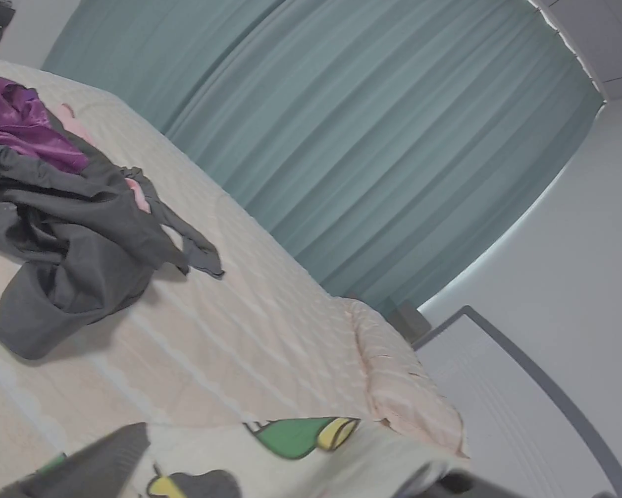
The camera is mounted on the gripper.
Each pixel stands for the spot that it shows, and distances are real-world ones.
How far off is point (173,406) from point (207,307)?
18.5 cm
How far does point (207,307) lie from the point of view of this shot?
35.4 cm
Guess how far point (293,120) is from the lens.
132.3 cm
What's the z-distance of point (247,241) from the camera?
75.9 cm
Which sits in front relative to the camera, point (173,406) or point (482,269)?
point (173,406)
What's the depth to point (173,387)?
20.0 cm
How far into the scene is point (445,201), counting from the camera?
140.4 cm
